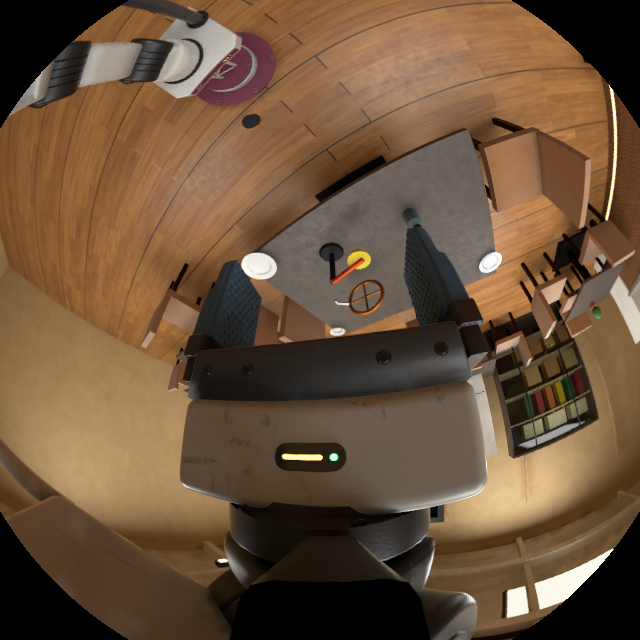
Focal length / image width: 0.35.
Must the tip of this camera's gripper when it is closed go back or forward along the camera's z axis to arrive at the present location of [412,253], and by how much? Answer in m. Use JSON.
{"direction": "back", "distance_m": 0.025}

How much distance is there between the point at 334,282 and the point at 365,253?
0.642 ft

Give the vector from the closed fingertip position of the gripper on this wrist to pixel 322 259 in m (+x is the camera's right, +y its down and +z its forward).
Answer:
(0.011, -0.292, 1.043)

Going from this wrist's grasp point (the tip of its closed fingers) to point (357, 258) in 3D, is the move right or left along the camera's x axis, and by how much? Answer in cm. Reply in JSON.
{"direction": "right", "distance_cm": 15.3}

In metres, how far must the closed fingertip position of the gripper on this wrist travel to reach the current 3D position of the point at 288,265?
1.123

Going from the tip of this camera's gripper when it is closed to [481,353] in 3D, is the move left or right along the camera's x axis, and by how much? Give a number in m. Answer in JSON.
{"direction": "right", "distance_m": 0.052}

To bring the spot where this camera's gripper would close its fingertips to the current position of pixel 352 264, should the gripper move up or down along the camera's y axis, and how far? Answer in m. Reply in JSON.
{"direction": "up", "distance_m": 0.201}

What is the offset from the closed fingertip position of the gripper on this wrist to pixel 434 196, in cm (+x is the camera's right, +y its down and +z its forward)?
(51.9, -53.1, 69.6)

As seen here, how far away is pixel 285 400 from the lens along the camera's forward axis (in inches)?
2.45

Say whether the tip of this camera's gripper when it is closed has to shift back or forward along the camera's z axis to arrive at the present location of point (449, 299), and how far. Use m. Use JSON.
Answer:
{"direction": "back", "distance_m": 0.053}

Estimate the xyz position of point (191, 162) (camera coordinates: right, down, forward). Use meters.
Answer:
(-0.969, -1.188, 1.205)

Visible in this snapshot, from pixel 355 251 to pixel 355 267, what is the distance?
71 mm

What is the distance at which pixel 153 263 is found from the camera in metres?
2.003

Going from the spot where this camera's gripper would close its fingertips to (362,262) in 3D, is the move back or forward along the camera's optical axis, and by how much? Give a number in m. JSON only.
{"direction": "forward", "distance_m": 0.762}

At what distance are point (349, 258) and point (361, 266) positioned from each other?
71 mm

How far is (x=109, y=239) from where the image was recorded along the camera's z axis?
1612 millimetres

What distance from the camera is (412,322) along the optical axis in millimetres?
2122

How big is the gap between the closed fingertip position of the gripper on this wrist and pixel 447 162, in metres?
0.992

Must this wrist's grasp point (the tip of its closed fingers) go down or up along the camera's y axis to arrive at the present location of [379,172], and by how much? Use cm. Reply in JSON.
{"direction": "up", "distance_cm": 57.2}

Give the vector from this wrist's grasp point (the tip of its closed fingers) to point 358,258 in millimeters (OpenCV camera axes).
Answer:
(157, -224, 771)
